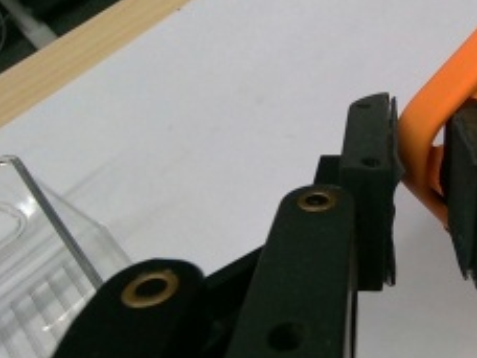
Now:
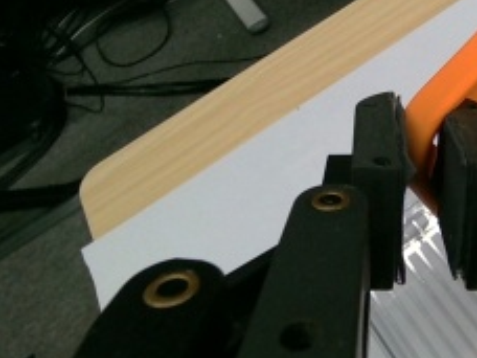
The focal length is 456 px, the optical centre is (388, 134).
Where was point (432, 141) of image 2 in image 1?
moved
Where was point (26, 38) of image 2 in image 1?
out of view
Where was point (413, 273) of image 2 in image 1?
[33, 342]
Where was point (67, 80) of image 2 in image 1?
out of view
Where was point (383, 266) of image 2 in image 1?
on the gripper
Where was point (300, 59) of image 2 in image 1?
out of view
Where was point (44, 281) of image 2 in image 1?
out of view
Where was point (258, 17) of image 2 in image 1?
hidden
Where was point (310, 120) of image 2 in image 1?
out of view
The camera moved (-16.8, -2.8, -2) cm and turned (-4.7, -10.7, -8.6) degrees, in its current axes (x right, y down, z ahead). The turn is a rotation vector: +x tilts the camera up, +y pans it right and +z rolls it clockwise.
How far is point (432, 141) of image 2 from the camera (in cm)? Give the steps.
Match in image 1: it moved, so can't triangulate
Estimated depth: about 10.6 cm
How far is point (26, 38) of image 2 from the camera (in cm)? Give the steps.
Match in image 1: out of view, so can't triangulate
Estimated depth: about 150.1 cm
